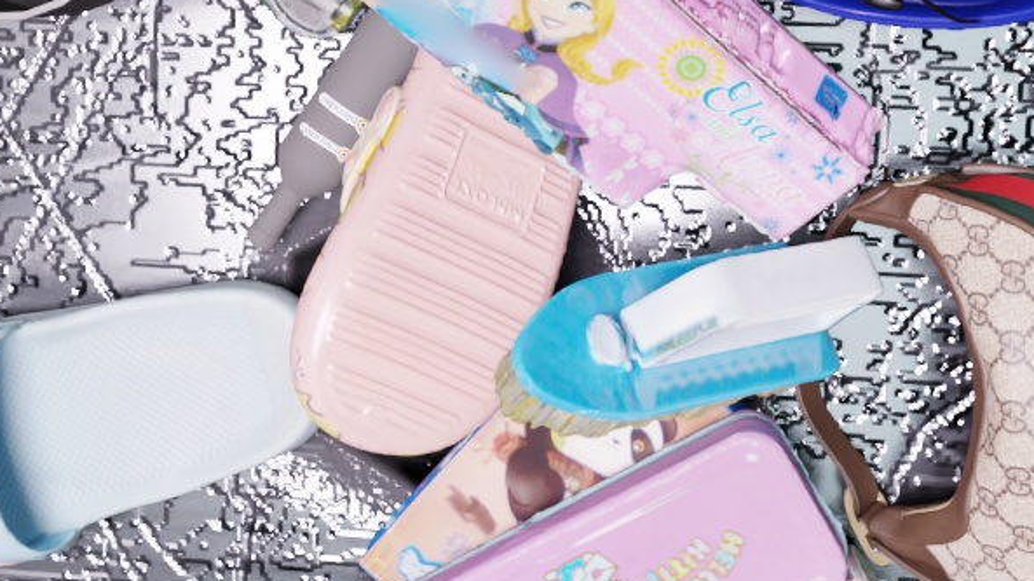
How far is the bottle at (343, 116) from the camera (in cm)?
64.5
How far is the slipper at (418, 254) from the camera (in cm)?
62.2
